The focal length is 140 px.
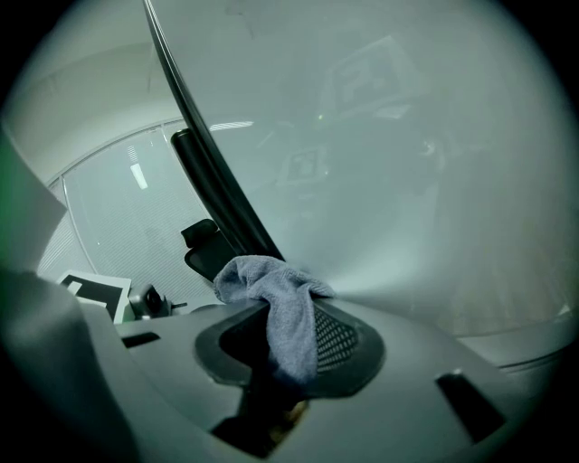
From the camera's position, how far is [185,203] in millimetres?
1016

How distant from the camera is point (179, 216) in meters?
0.978

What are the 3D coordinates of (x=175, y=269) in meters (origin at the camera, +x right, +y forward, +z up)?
(-0.930, 0.884, -0.324)

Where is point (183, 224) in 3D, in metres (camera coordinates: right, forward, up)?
(-0.914, 0.989, 0.045)

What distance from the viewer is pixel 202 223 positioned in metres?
1.039

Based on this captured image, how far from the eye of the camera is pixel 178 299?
0.857m

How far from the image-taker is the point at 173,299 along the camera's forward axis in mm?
830

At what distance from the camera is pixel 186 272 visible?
0.943 metres

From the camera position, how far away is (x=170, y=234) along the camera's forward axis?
2.991 feet

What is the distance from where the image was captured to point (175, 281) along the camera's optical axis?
865 millimetres

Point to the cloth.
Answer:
[276, 299]
